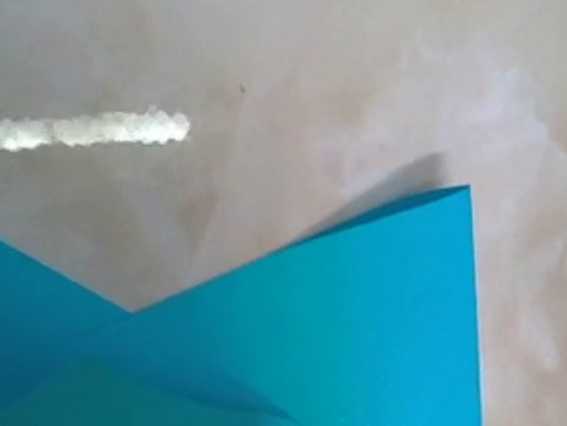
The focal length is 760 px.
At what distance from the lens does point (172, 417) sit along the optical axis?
8.0 cm

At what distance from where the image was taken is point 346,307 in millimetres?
94

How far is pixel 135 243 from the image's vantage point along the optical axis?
0.075 metres

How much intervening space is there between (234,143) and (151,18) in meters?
0.016

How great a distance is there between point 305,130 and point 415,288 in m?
0.029

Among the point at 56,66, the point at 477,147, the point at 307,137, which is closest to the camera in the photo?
the point at 56,66

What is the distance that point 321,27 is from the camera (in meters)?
0.086

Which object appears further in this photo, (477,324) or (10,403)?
(477,324)

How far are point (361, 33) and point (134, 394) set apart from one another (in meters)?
0.048

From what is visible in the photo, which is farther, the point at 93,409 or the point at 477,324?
the point at 477,324

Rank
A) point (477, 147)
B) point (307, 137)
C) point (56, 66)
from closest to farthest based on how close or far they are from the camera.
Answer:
point (56, 66), point (307, 137), point (477, 147)

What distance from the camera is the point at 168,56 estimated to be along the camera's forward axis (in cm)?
7.4

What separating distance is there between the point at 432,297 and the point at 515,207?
0.92 inches

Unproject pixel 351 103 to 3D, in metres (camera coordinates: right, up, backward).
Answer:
(0.008, 0.013, -0.091)

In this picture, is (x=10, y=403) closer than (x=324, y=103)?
Yes

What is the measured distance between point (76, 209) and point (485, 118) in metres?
0.062

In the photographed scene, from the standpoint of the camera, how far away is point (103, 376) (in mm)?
74

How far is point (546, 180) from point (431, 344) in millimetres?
35

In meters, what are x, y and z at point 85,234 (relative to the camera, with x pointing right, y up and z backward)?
(-0.019, -0.002, -0.071)

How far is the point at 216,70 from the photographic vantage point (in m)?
0.078

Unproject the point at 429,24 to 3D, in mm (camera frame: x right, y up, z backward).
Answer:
(18, 23, -98)

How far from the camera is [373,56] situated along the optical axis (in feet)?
0.302

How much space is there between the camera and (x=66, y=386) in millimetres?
71
